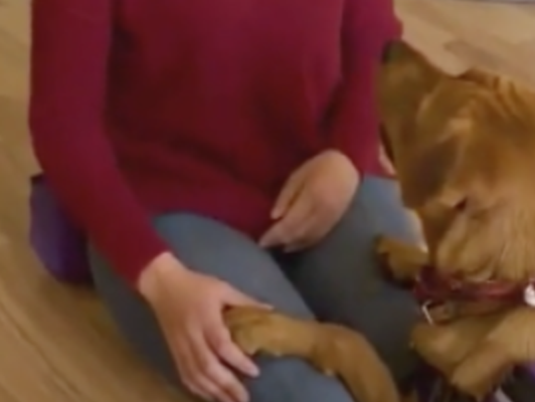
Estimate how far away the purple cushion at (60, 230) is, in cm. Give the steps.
Endpoints: (30, 192), (91, 282)
Physical size ≈ 14.1 cm
Size in pixels = √((91 - 30)² + (282 - 192)²) = 109 px
Focal length ≈ 1410 px
Distance from the camera = focal length × physical size / size in pixels = 1410 × 14.1 / 109 = 182.4 cm
